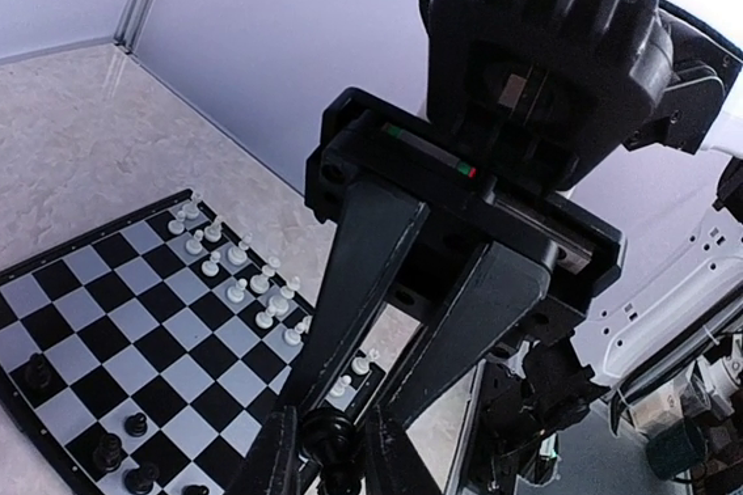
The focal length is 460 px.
[request] Tell me which way, left or right, the TCP should go for the black-and-grey checkered board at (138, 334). Tell me briefly.
[reply] Left.
[request] In this image, how far are the gripper's fingertips from the small black pawn at (142, 478)? Use inches. Tell me briefly.
[reply] roughly 8.9 in
[request] How far past the fingertips, in the pointing direction, is the black-and-grey checkered board? Use inches. Tell me briefly.
[reply] About 7.4 in, forward only.
